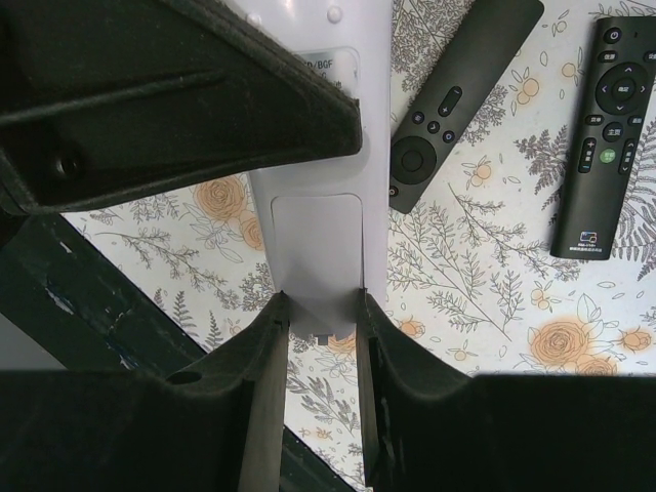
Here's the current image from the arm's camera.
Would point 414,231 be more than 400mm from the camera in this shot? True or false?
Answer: False
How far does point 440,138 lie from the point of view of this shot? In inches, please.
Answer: I'd estimate 10.4in.
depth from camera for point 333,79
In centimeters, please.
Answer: I'd say 9.5cm.
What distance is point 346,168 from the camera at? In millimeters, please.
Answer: Somewhere near 115mm.
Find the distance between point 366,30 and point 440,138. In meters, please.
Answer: Close to 0.188m.
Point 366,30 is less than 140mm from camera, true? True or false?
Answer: True
